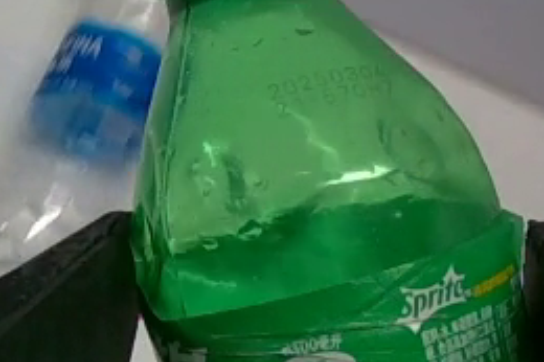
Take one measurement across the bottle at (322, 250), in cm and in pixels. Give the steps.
True size ≈ 5.5 cm
Edges: (139, 282), (514, 217)
Size in the image = sqrt((514 - 139)^2 + (282 - 217)^2) = 381 px
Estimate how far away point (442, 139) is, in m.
0.12
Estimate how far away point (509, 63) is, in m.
0.52
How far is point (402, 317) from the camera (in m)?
0.10
